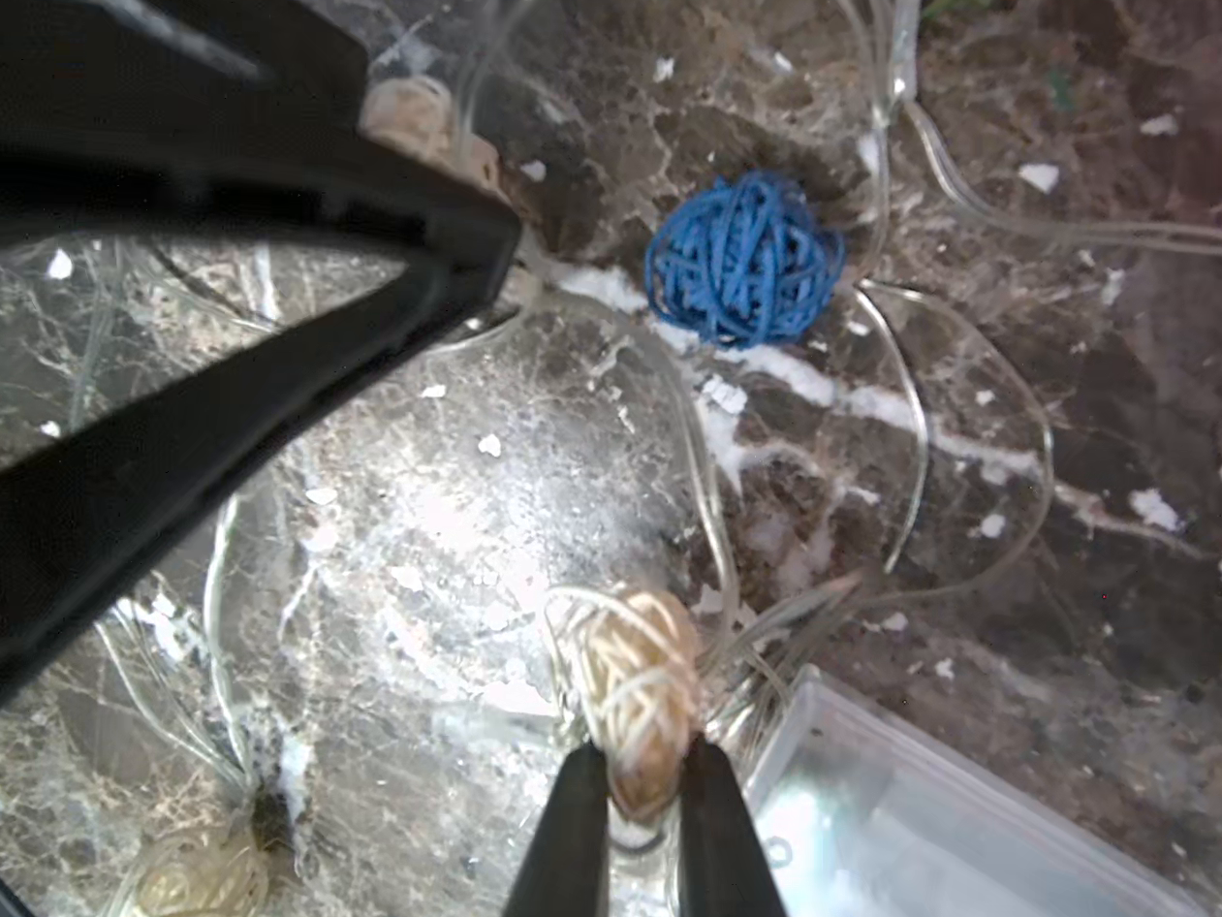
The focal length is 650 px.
the blue ball at (743, 265) measured width	0.029 m.
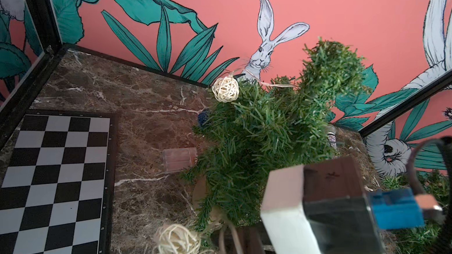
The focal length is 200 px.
the wicker ball at (225, 86) measured width	0.031 m.
